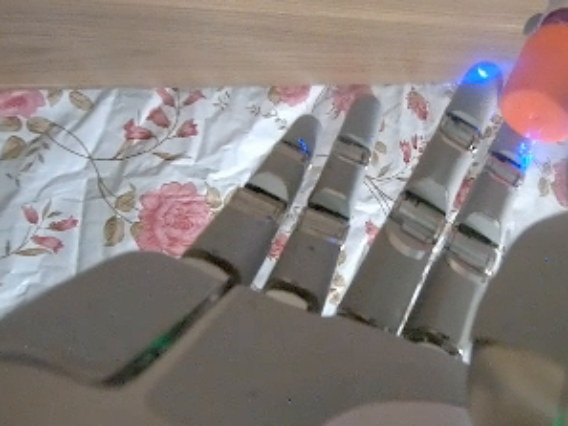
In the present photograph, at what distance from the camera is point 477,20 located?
1.403 feet

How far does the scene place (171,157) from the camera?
52.8 centimetres

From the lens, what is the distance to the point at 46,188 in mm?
506

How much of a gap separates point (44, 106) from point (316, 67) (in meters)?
0.280

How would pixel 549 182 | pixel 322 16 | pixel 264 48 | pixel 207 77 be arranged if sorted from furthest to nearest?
1. pixel 549 182
2. pixel 207 77
3. pixel 264 48
4. pixel 322 16

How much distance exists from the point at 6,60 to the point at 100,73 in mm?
69

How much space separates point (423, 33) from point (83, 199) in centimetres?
39.4

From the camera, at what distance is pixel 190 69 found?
49.1cm

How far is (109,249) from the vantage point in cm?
50.7

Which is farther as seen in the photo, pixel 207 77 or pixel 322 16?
pixel 207 77

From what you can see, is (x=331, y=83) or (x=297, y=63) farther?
(x=331, y=83)

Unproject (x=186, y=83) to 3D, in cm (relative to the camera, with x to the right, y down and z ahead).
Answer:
(-10.0, -13.3, 51.9)

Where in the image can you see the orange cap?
(555, 65)

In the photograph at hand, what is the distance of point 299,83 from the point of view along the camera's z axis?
550 millimetres

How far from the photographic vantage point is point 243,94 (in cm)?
55.1

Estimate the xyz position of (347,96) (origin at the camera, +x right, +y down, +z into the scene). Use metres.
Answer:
(0.089, -0.146, 0.577)

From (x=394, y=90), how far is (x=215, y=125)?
0.809ft

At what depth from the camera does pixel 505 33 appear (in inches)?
18.26
